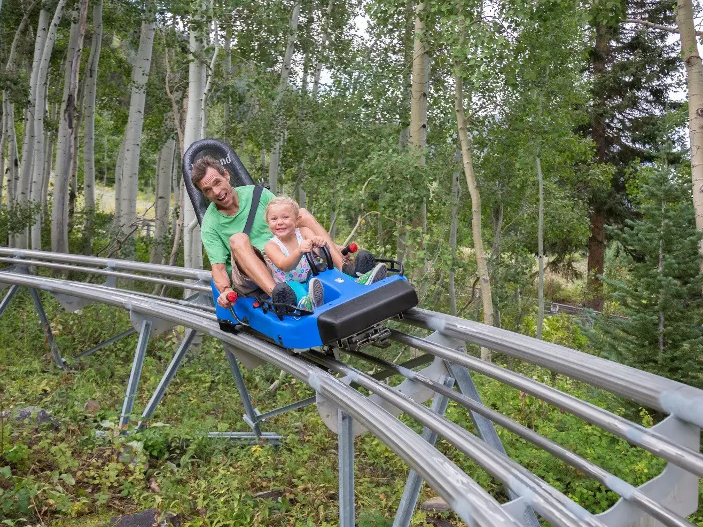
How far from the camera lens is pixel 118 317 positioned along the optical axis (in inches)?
393

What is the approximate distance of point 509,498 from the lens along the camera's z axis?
5.05m

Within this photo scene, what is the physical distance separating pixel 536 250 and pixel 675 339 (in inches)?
704

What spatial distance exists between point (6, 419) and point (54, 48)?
57.8 feet

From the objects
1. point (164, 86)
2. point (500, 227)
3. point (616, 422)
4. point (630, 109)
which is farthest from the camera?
point (630, 109)

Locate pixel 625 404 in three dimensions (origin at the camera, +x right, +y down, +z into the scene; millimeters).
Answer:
(2943, 1519, 7069)

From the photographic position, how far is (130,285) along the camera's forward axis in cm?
1319

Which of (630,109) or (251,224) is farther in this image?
(630,109)

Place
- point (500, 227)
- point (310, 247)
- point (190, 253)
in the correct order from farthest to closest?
point (500, 227), point (190, 253), point (310, 247)

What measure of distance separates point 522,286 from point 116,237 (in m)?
13.3

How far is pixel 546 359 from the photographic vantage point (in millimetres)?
2545

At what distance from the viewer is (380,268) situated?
4277 millimetres

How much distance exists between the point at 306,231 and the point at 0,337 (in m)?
5.72

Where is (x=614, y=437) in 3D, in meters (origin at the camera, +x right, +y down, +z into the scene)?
(2.58, 1.71, 6.48)

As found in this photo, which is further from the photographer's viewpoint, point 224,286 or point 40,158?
point 40,158

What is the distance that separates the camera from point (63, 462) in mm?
5053

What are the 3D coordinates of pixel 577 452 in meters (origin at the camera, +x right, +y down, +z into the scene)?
(1.99, 1.67, 5.84)

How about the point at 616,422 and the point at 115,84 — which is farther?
the point at 115,84

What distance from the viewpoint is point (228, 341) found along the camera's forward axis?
491 centimetres

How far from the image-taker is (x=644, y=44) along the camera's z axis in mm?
22713

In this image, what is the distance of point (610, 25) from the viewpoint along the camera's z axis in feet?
27.8

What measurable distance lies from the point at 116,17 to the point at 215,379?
1311cm

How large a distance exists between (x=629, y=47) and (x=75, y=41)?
1850cm
